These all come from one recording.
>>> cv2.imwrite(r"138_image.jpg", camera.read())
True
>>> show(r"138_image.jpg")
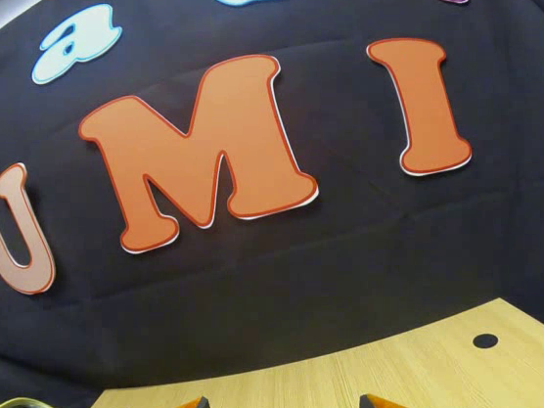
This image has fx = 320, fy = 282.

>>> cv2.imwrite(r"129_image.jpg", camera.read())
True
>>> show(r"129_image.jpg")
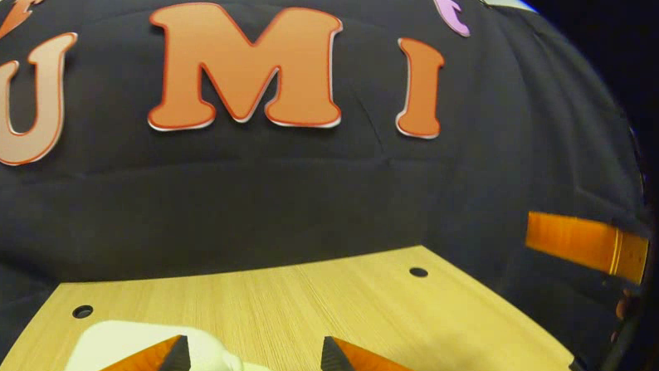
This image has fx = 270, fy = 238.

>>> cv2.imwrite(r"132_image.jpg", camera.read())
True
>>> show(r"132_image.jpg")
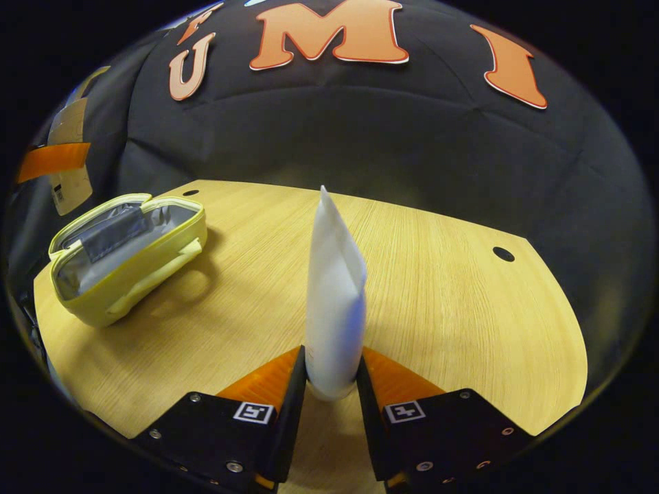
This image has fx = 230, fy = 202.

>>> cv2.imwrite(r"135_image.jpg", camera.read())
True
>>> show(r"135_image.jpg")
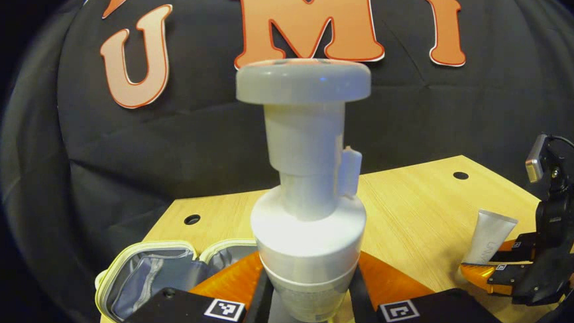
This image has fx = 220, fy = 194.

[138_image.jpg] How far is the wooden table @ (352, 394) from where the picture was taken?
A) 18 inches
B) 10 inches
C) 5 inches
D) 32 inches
A) 18 inches
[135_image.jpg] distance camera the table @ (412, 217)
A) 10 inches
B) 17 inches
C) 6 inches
B) 17 inches
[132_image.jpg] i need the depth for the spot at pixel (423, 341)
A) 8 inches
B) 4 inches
A) 8 inches
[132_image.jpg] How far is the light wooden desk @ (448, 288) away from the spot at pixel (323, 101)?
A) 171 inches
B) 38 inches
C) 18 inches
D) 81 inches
C) 18 inches
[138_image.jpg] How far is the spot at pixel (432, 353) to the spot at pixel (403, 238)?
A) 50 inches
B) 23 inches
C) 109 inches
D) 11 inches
D) 11 inches
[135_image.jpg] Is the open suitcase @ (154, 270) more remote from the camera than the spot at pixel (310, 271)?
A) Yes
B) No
A) Yes
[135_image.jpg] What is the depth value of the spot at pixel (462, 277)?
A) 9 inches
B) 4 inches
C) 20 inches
A) 9 inches
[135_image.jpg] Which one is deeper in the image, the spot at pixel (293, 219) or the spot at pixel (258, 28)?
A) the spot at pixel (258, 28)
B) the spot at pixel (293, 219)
A) the spot at pixel (258, 28)
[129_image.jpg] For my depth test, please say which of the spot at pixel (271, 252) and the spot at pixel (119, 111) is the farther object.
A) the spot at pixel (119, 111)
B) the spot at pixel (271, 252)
B) the spot at pixel (271, 252)
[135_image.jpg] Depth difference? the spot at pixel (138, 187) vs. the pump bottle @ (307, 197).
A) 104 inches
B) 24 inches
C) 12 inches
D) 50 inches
B) 24 inches
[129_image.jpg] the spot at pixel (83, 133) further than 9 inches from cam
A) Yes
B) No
A) Yes
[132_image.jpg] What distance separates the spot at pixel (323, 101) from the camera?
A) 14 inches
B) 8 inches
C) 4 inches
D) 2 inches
A) 14 inches
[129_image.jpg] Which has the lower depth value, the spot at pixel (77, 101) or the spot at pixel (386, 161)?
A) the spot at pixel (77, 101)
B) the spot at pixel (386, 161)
A) the spot at pixel (77, 101)
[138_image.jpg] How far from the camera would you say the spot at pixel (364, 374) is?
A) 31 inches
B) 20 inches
B) 20 inches
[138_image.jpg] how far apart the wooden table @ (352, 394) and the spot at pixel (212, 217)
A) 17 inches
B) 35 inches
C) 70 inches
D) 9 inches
A) 17 inches
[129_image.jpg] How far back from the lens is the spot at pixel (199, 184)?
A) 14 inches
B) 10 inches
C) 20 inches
C) 20 inches
